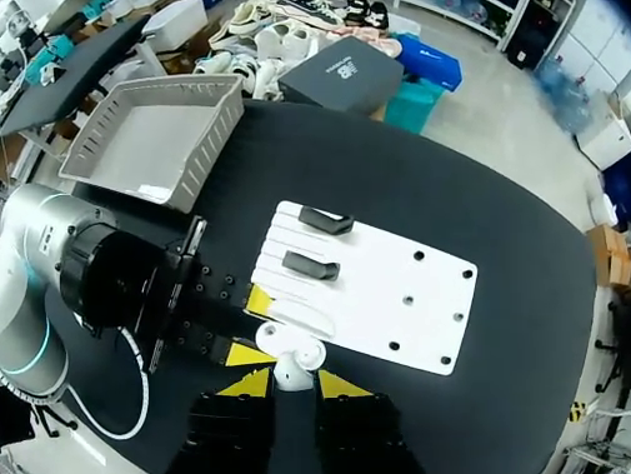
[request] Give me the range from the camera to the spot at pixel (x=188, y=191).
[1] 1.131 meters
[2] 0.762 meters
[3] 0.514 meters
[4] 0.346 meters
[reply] 4
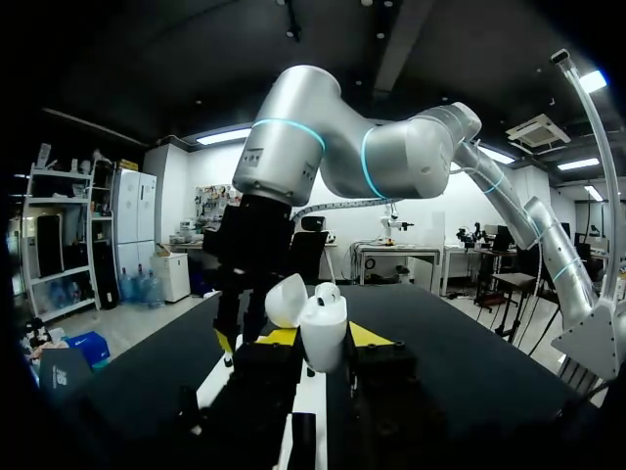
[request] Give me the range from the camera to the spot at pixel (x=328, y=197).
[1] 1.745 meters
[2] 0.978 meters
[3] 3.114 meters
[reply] 3
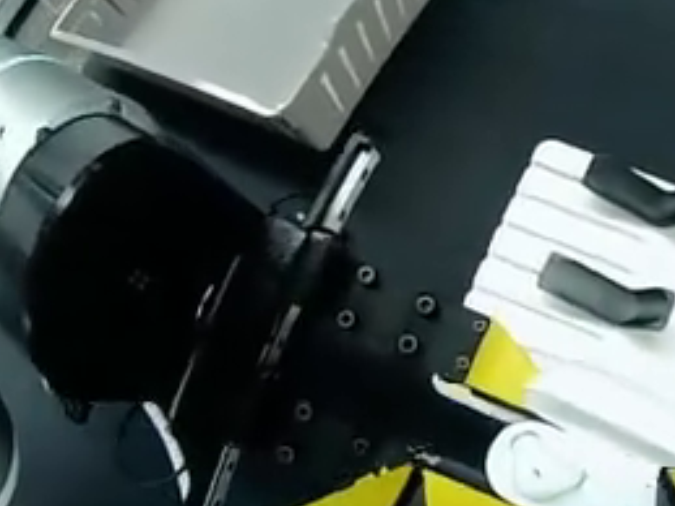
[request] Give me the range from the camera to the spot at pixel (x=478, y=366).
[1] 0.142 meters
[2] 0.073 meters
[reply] 1
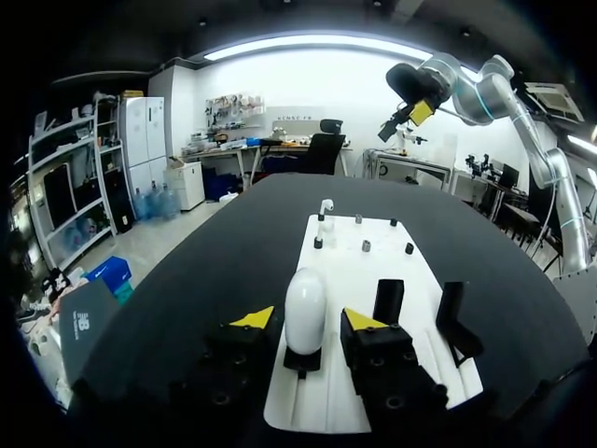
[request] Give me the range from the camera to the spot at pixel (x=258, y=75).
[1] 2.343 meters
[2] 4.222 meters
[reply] 1
